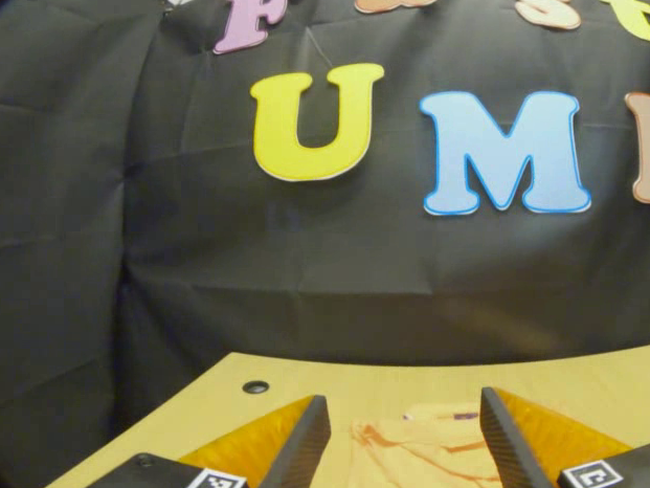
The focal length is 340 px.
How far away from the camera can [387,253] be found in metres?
0.694

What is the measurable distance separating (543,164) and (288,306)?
67.6 centimetres

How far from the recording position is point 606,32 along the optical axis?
1.569 feet

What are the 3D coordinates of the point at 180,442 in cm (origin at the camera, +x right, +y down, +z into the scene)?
(-25.9, 35.3, 41.7)

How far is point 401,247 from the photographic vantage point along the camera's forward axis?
2.248 ft

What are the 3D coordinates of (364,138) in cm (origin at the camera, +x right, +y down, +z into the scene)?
(7.9, -26.2, 69.8)

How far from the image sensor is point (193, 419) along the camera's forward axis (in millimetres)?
494

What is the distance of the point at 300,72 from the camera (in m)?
0.733

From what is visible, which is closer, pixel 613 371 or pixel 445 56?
pixel 613 371

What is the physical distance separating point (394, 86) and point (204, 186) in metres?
0.533

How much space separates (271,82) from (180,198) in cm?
40.8

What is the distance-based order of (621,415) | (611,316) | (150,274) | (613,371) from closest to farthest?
(621,415)
(613,371)
(611,316)
(150,274)

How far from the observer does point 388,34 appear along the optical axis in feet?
2.193

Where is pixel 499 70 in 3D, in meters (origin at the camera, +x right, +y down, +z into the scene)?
(0.378, -0.467, 0.601)

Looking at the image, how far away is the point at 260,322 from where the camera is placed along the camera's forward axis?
30.89 inches

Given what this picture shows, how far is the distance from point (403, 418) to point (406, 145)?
1.997 ft

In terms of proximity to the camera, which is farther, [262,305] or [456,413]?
[262,305]

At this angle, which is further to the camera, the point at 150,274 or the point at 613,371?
the point at 150,274

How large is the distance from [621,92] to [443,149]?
1.733ft

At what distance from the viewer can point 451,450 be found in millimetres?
369

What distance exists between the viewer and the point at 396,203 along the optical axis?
0.684 meters

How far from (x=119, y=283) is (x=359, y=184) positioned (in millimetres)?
796

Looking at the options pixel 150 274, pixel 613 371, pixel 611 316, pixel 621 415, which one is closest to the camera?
pixel 621 415
